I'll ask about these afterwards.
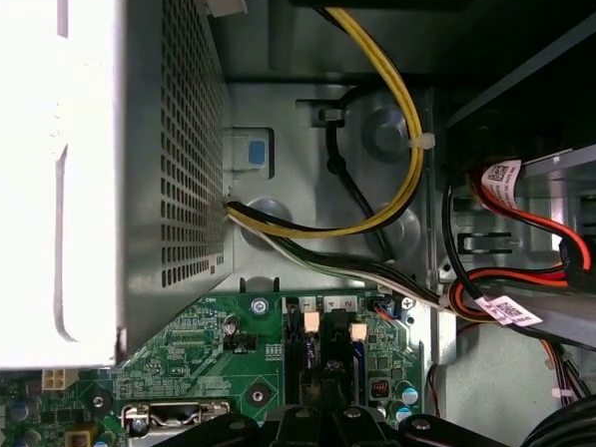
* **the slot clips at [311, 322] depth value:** 179 mm.
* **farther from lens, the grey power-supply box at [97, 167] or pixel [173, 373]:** Pixel [173, 373].
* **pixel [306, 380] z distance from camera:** 137 mm.
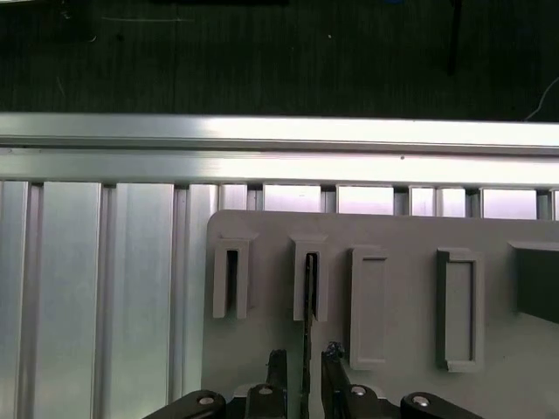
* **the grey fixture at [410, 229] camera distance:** 180 mm.
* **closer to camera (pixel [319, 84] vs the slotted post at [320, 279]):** The slotted post at [320, 279].
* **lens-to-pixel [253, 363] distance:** 177 mm.
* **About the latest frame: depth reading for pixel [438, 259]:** 178 mm.
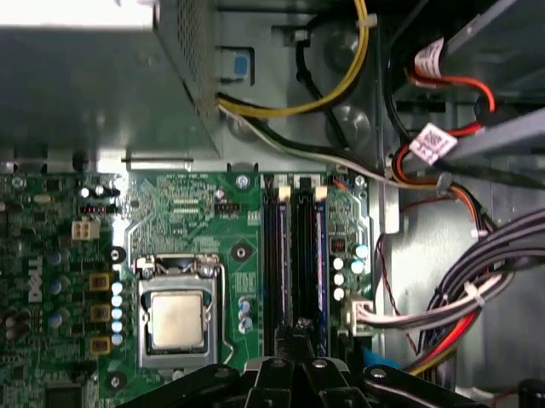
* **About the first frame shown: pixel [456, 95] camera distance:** 208 mm.
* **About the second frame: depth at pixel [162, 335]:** 182 mm.
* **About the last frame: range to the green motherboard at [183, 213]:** 204 mm.
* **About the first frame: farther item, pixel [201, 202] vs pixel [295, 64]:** Pixel [295, 64].
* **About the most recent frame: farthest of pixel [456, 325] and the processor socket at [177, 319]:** The processor socket at [177, 319].
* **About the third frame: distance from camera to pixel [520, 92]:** 205 mm.
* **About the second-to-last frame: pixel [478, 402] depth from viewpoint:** 177 mm.
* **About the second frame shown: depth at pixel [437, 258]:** 179 mm.
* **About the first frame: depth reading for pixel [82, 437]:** 175 mm.
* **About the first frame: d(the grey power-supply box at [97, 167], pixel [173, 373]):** 161 mm.
